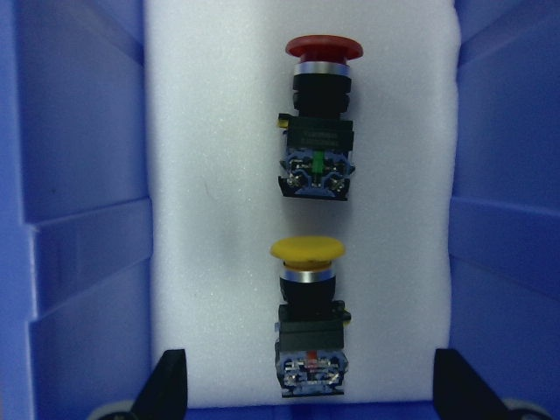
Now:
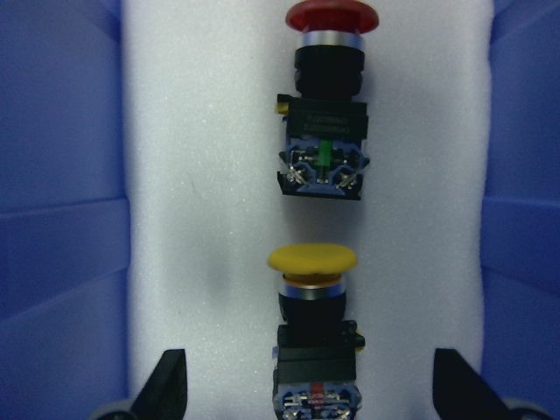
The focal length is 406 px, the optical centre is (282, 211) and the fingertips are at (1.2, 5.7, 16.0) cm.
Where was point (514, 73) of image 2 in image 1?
[476, 94]
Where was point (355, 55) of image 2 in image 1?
[343, 81]
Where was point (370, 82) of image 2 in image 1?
[356, 100]
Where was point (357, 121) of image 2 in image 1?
[345, 136]
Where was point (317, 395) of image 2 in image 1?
[312, 361]
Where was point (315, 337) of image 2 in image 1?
[310, 314]
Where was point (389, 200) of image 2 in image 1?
[372, 199]
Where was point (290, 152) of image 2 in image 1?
[290, 161]
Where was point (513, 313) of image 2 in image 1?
[473, 294]
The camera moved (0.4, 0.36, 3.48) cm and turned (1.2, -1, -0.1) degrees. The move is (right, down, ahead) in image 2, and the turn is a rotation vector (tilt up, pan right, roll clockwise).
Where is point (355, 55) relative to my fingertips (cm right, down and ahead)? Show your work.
Match in image 1: (343, 81)
Lens distortion: small
With the camera's turn undone = (343, 81) rotated by (-1.2, 1, 0.1) degrees = (350, 90)
Parallax in y = 90 − 55 = 35 px
Pixels from centre = 90 − 211 = -121 px
Depth = (focal length × move down − pixels from centre × move ahead) ÷ parallax = (406 × 0.36 − (-121) × 3.48) ÷ 35 = (146.16 − (-421.08)) ÷ 35 = 567.24 ÷ 35 = 16.2 cm
Right of the camera = (x − centre x) × depth ÷ focal length = (355 − 282) × 16.2 ÷ 406 = 2.9 cm
Down from the camera = (y − centre y) × depth ÷ focal length = (55 − 211) × 16.2 ÷ 406 = -6.2 cm
Offset = (right, down, depth) − fingertips = (2.9, -6.2, 16.2) − (1.2, 5.7, 16.0) = (1.7, -11.9, 0.2) cm
Between the fingers? no
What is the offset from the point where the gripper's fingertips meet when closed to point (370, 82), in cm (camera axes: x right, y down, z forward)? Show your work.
Match in image 1: (356, 100)
Lens distortion: small
With the camera's turn undone = (356, 100) rotated by (-1.2, 1, 0.1) degrees = (363, 109)
Parallax in y = 109 − 82 = 27 px
Pixels from centre = 109 − 211 = -102 px
Depth = (focal length × move down − pixels from centre × move ahead) ÷ parallax = (406 × 0.36 − (-102) × 3.48) ÷ 27 = (146.16 − (-354.96)) ÷ 27 = 501.12 ÷ 27 = 18.6 cm
Right of the camera = (x − centre x) × depth ÷ focal length = (370 − 282) × 18.6 ÷ 406 = 4.0 cm
Down from the camera = (y − centre y) × depth ÷ focal length = (82 − 211) × 18.6 ÷ 406 = -5.9 cm
Offset = (right, down, depth) − fingertips = (4.0, -5.9, 18.6) − (1.2, 5.7, 16.0) = (2.8, -11.6, 2.6) cm
Between the fingers? no
